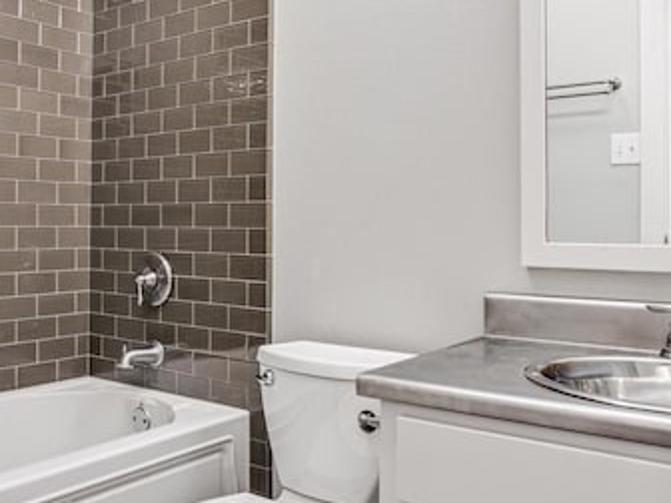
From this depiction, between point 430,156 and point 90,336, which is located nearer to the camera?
point 430,156

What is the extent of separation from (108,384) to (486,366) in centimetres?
162

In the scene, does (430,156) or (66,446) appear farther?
(66,446)

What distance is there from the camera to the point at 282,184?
7.29ft

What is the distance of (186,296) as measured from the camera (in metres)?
2.43

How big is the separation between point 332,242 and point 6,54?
1.32 metres

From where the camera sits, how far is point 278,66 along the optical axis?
2215mm

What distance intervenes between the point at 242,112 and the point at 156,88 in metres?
0.41

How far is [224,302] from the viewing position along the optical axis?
234 centimetres

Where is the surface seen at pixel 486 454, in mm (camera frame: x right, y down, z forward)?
(251, 338, 1235)

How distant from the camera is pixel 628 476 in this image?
1112mm

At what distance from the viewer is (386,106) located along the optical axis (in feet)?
6.56

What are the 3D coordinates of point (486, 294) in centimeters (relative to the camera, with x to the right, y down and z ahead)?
(37, 11, 183)

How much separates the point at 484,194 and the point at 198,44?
44.1 inches

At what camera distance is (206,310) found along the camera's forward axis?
238 centimetres

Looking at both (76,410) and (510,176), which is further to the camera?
(76,410)

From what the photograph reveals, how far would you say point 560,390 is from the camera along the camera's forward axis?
4.12 ft

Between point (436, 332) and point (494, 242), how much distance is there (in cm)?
29

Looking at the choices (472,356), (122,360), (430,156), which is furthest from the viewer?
(122,360)

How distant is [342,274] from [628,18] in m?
0.98

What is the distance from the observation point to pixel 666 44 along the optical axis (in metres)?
1.60

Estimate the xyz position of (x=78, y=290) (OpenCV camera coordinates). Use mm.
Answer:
(-970, 146, 2701)

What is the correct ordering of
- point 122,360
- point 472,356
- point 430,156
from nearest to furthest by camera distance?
point 472,356
point 430,156
point 122,360
